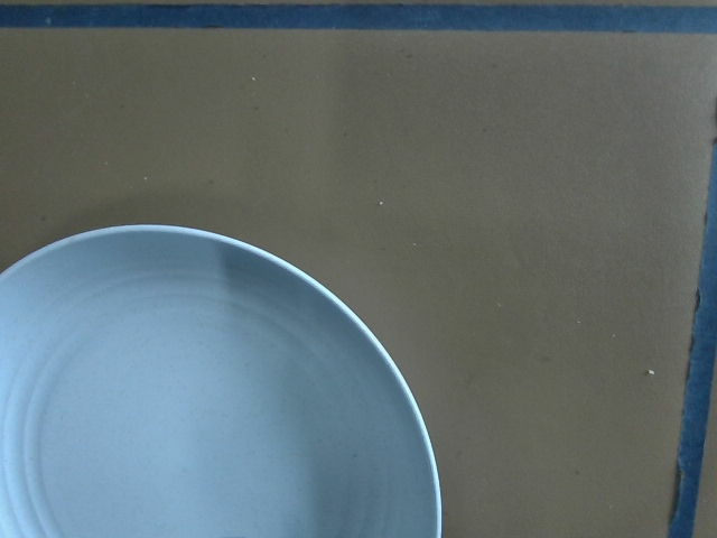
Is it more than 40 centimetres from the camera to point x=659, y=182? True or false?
False

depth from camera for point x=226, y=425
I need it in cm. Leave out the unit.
23.3

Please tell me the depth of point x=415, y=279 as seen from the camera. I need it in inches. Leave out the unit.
8.7

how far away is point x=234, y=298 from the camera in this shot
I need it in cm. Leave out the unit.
22.3

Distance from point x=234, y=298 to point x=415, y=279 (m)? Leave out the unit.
0.078

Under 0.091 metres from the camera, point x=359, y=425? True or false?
False

